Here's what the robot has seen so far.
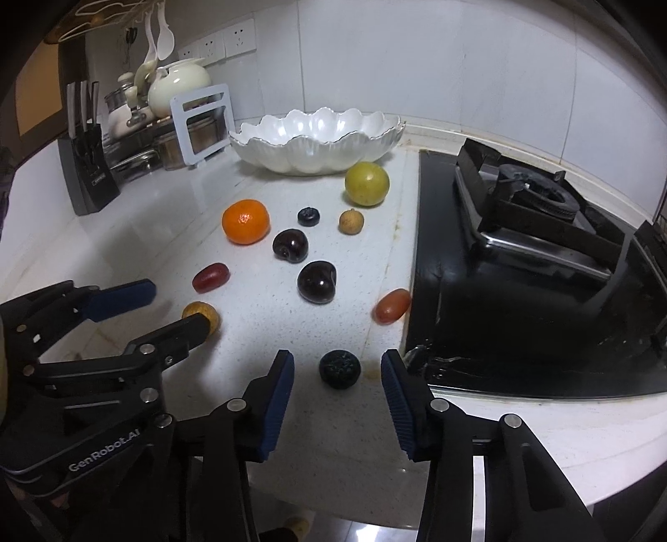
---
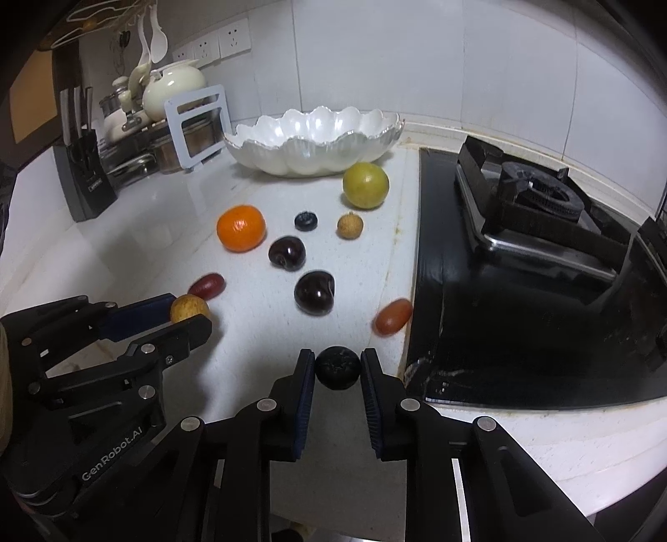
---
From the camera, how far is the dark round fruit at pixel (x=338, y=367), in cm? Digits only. 11.2
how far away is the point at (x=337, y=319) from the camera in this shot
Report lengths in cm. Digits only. 16.8
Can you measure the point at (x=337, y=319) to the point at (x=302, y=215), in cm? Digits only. 11.7
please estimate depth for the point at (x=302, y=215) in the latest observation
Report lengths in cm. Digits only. 23.6
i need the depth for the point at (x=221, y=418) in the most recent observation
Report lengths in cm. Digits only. 12.3
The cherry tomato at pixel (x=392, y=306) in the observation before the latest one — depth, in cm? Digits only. 15.7
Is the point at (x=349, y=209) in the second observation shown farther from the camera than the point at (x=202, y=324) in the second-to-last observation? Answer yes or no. yes
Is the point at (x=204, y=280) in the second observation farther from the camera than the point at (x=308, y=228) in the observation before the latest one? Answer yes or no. no
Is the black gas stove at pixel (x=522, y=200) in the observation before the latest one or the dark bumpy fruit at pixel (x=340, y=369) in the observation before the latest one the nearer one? dark bumpy fruit
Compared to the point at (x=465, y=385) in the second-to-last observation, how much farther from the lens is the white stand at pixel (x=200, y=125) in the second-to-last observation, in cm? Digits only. 29.4
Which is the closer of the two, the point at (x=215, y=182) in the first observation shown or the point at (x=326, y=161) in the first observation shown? point at (x=326, y=161) in the first observation shown
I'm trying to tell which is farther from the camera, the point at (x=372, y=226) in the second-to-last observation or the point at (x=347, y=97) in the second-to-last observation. point at (x=347, y=97) in the second-to-last observation
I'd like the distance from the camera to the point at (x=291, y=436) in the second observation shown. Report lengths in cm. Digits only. 6.5
